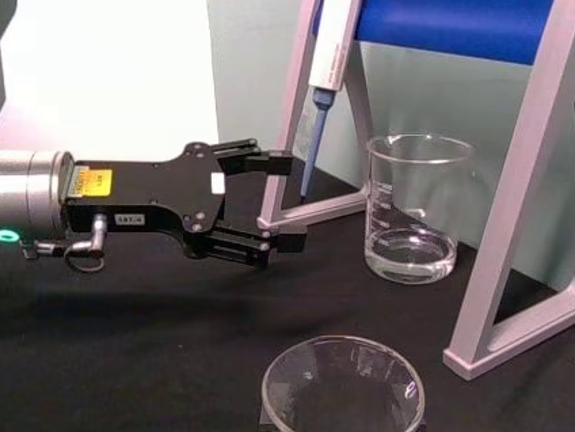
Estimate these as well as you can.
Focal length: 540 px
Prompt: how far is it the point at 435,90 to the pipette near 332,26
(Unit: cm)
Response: Around 14.5 centimetres, point to point.

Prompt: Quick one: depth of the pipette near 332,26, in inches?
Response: Close to 17.9 inches.

